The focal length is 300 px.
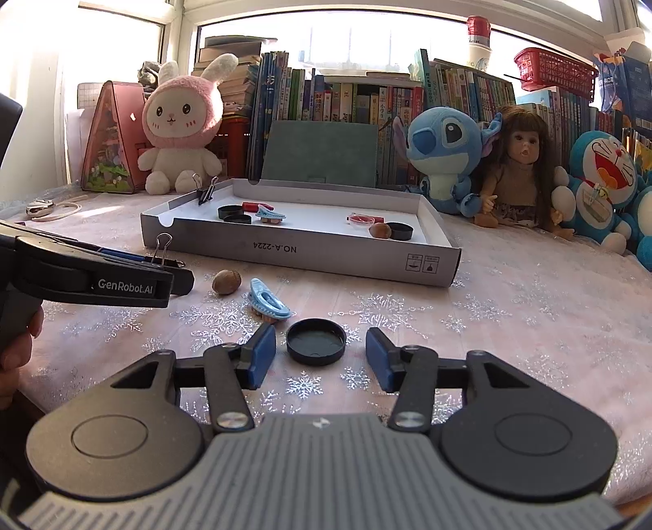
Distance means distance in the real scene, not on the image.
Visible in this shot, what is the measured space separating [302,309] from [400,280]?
0.089 metres

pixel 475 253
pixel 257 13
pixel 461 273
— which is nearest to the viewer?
pixel 461 273

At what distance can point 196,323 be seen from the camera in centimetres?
17.7

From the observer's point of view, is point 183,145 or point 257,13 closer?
point 183,145

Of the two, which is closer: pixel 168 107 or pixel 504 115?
pixel 504 115

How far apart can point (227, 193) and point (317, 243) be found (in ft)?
0.890

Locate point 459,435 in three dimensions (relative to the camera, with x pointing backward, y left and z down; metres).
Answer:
(-0.049, -0.027, 0.035)

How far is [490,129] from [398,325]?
0.440m

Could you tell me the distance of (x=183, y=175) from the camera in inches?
19.46

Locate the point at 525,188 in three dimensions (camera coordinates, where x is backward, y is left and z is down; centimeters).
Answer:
(-44.5, -36.2, -12.7)

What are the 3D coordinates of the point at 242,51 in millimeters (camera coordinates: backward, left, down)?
(-554, 179, -469)

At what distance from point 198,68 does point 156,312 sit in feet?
2.147

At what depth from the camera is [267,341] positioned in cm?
11.5

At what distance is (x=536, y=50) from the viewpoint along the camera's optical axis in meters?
0.433

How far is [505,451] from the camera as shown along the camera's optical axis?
0.041 m

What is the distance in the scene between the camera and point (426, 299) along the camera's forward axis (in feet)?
0.728

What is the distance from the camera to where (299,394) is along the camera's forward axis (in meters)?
0.134

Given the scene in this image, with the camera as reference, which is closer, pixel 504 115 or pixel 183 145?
pixel 504 115

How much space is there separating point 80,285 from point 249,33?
3.183 feet

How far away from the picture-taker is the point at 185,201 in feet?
1.127

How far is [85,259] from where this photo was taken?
0.309ft

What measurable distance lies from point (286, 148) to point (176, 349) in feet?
1.585

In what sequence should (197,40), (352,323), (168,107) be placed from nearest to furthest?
(352,323) → (168,107) → (197,40)
